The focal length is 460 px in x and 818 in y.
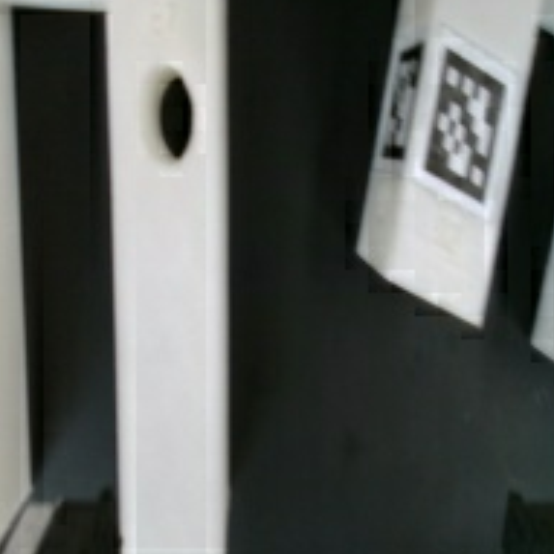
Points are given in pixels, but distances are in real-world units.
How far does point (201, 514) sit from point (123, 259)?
4.8cm

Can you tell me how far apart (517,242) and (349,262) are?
0.202ft

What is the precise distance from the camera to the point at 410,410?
0.170m

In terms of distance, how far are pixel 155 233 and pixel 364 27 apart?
0.081 meters

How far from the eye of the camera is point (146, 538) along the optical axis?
5.38 inches

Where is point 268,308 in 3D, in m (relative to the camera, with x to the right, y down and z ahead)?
(-0.003, 0.006, 0.164)

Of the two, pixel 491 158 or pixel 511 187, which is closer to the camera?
pixel 491 158

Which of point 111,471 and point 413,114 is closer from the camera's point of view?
point 413,114

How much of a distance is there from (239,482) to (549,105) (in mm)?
135

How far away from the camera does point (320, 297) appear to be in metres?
0.165

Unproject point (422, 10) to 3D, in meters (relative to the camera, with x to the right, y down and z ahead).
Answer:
(0.044, -0.045, 0.139)

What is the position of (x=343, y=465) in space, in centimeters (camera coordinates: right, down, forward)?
(2.5, 4.0, 17.0)

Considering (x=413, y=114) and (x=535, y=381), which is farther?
(x=535, y=381)

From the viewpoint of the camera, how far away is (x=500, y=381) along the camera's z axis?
171 mm

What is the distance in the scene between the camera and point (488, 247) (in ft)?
0.447

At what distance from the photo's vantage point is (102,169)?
0.516 feet

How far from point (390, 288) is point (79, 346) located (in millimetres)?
111

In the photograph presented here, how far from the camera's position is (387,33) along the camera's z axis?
0.520 feet

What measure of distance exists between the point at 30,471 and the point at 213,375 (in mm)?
78

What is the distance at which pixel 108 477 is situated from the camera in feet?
0.543

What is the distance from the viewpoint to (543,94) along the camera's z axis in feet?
0.535
